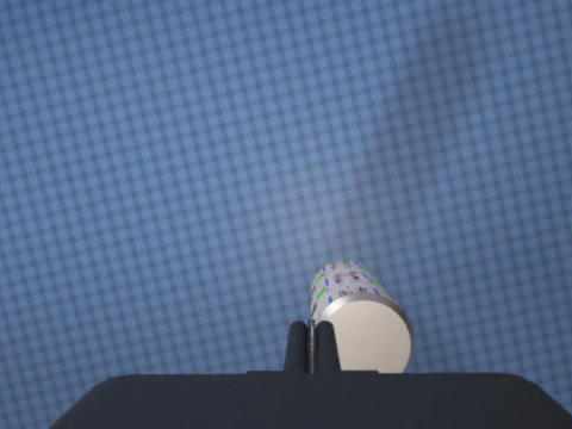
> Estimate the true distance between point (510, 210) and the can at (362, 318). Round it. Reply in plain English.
I get 21 centimetres.
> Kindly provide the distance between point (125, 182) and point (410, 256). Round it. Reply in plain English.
Just about 29 centimetres.
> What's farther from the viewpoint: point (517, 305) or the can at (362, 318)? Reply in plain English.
I think point (517, 305).
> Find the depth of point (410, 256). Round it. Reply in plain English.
I'd estimate 33 centimetres.
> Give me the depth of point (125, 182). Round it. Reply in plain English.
Close to 35 centimetres.
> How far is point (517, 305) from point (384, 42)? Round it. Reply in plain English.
About 29 centimetres, straight-line.
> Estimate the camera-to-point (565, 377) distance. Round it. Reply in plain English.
It's about 32 centimetres away.
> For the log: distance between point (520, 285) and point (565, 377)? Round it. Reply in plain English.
It comes to 10 centimetres.
